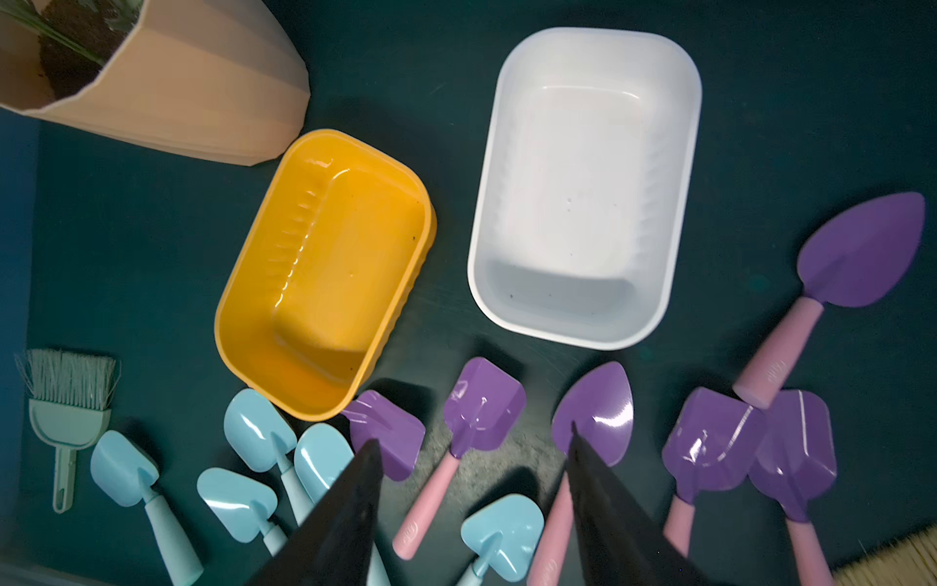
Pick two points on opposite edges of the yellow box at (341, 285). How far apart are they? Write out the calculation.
Actual size ≈ 16.9 cm
Endpoints: (246, 240), (399, 312)
Size in the image = √((399 - 246)² + (312 - 240)²) = 169 px
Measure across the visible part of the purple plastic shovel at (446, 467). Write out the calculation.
Actual size ≈ 19.8 cm
Endpoints: (396, 552), (503, 371)
Size in the image = √((503 - 396)² + (552 - 371)²) = 210 px
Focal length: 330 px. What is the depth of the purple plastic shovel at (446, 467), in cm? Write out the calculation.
Distance = focal length × actual size / size in the image = 330 × 19.8 / 210 = 31.1 cm
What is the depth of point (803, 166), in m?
0.30
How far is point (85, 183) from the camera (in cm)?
43.5
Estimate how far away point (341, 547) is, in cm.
6.8
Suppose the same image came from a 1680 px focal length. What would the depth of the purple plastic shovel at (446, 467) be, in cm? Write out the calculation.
Distance = focal length × actual size / size in the image = 1680 × 19.8 / 210 = 158.4 cm
